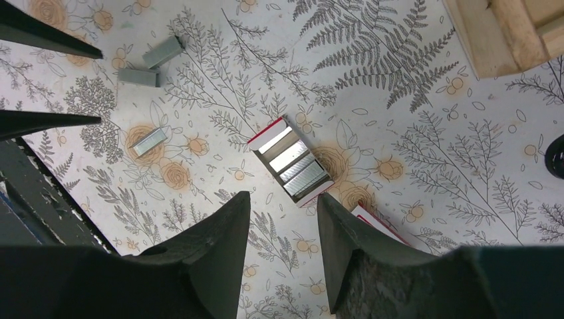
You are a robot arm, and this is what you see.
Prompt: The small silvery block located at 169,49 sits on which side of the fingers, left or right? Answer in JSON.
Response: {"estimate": "left"}

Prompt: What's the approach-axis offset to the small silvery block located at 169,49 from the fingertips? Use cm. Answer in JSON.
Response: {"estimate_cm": 14.8}

